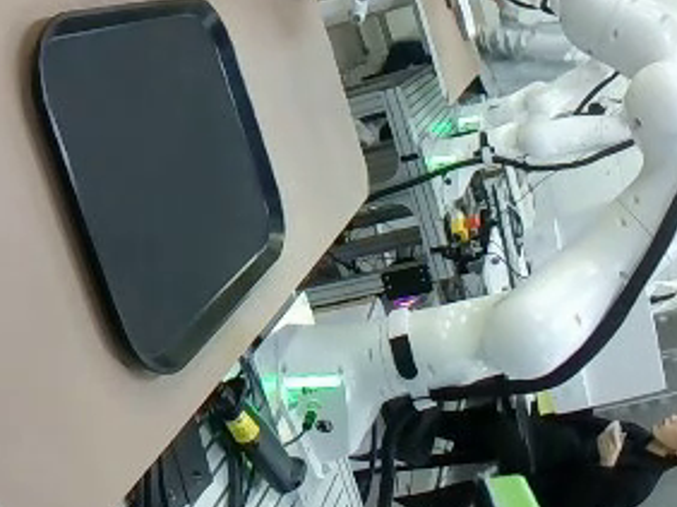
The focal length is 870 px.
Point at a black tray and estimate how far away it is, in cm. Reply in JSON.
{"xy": [140, 85], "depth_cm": 67.6}
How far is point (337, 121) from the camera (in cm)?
116.7
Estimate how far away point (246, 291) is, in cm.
74.3
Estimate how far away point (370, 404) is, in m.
1.130
